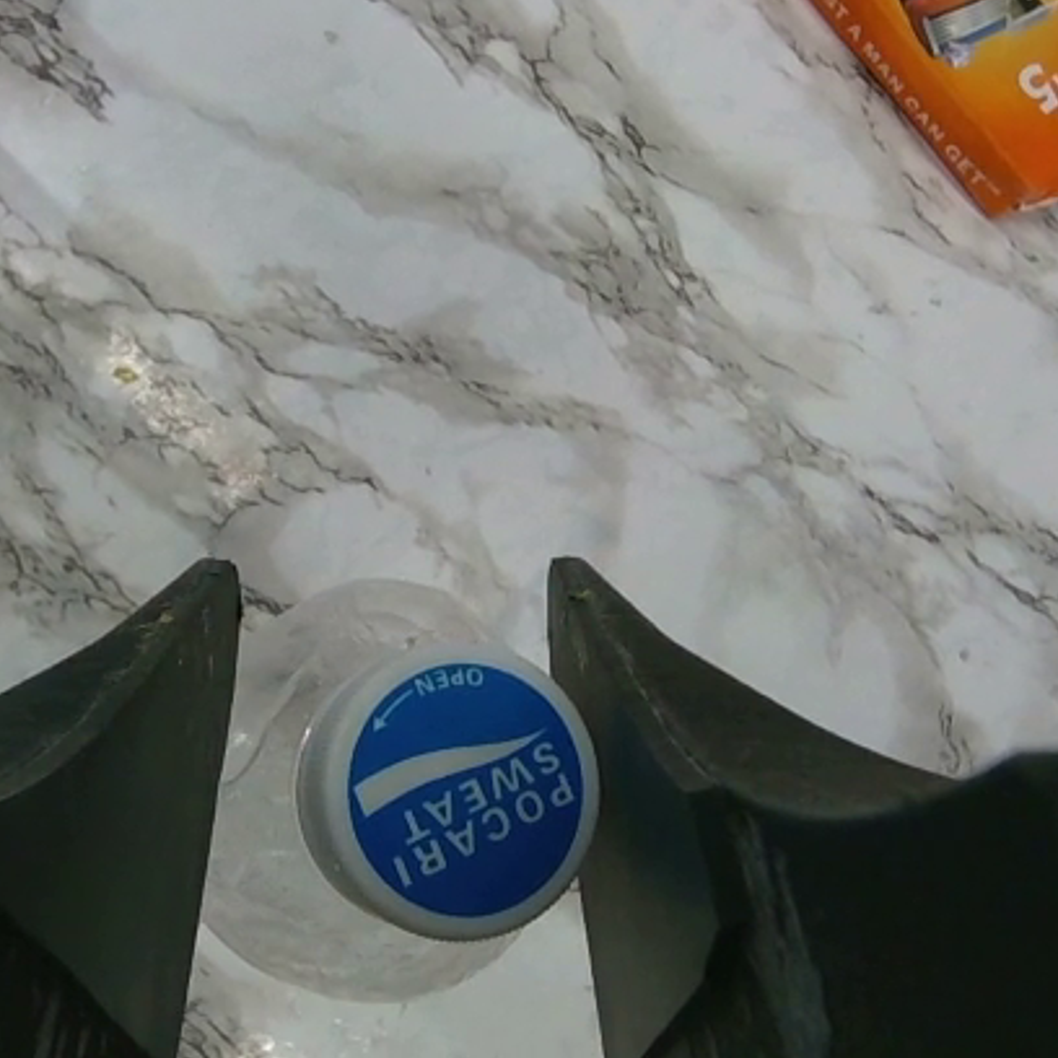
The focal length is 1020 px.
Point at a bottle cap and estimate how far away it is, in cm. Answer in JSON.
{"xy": [444, 768], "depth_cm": 10.3}
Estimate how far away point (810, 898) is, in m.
0.051
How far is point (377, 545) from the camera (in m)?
0.319
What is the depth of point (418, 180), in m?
0.342
